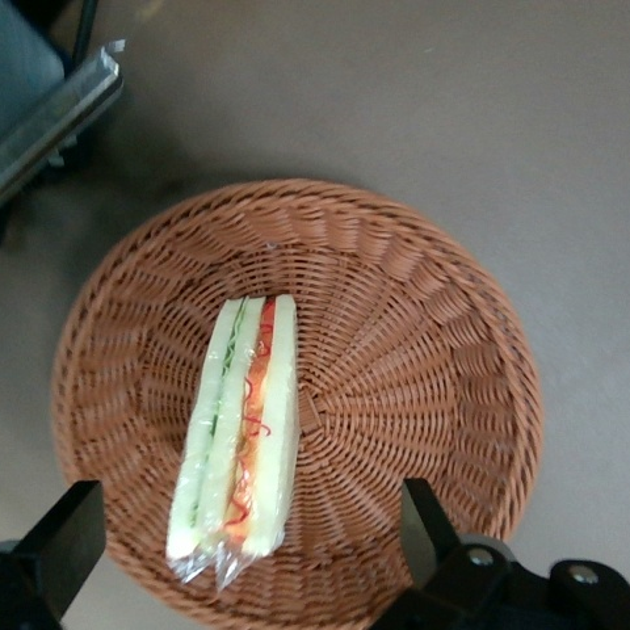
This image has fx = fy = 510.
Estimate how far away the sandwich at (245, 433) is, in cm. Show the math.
Actual size ≈ 15.2 cm
Edge pixels: (216, 573), (275, 297)
Size in pixels = √((275 − 216)² + (573 − 297)²) = 282 px
Depth = focal length × actual size / size in pixels = 510 × 15.2 / 282 = 27.5 cm
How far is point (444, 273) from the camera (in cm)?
28.5
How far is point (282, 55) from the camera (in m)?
0.314
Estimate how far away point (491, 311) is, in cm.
28.0
